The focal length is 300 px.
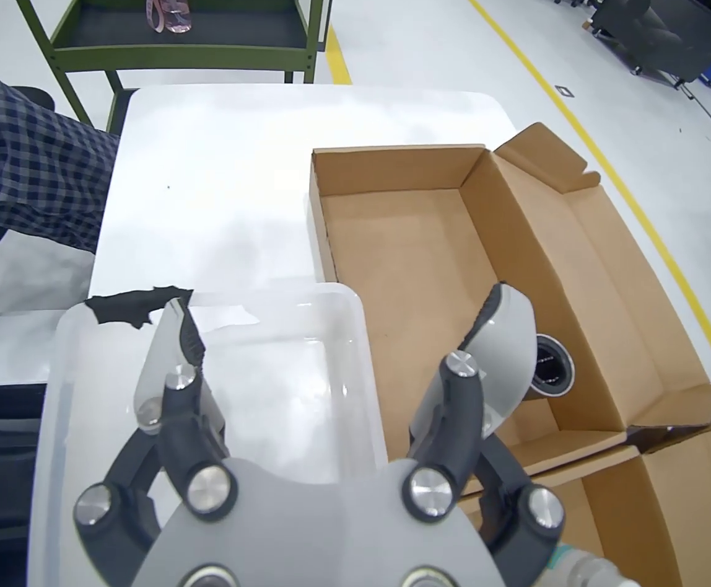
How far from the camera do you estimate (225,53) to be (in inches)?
26.52

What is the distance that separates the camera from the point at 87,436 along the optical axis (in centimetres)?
22.3

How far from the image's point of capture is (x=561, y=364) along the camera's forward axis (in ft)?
0.825

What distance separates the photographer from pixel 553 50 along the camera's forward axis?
2204mm

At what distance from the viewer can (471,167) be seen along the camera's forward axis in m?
0.374

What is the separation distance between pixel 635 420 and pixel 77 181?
2.470 feet

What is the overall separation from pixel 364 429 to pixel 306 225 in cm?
23.6

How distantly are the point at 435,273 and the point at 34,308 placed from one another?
1077 mm

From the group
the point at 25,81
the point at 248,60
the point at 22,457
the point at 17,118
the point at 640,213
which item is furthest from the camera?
the point at 640,213

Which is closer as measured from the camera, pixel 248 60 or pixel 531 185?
pixel 531 185

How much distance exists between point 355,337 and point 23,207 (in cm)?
59.7

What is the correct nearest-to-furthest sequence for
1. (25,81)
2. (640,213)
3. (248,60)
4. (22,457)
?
1. (22,457)
2. (248,60)
3. (25,81)
4. (640,213)

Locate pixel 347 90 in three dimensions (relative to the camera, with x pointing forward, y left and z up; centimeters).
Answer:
(45.8, 1.4, 32.5)

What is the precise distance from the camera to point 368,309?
1.030 ft

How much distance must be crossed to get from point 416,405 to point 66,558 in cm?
30.8

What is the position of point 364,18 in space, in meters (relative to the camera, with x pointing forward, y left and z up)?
(1.790, -0.060, 1.763)

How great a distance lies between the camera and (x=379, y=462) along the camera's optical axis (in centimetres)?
17.4

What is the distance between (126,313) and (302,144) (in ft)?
1.031

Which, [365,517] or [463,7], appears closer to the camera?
[365,517]

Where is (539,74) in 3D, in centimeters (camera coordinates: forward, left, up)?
(195.1, -124.9, 148.7)

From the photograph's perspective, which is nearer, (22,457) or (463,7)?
(22,457)

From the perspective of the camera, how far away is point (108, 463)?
0.720ft

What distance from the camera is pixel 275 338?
11.12 inches
